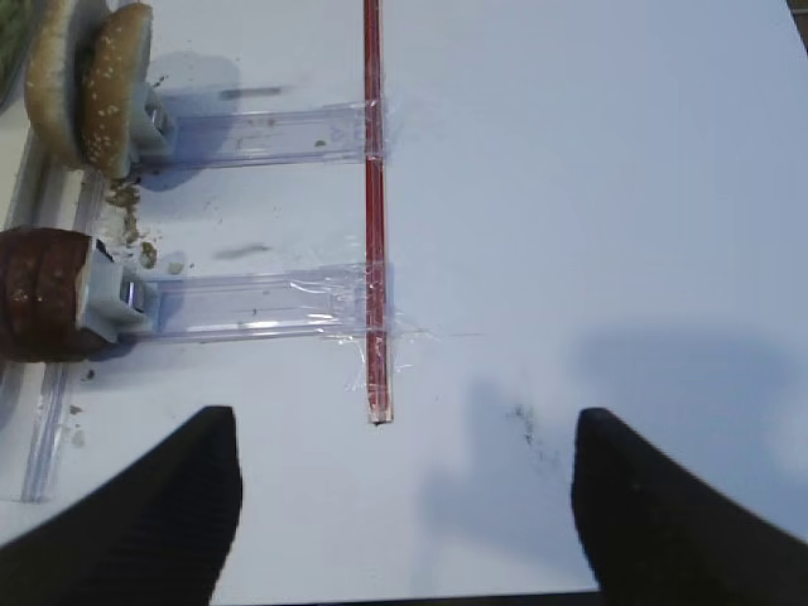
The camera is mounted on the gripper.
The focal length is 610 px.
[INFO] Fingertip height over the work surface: 0.18 m
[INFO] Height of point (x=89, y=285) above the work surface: 0.05 m
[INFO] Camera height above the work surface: 0.30 m
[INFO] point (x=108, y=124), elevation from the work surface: 0.07 m
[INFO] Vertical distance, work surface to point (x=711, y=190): 0.00 m
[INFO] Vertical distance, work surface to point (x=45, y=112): 0.08 m
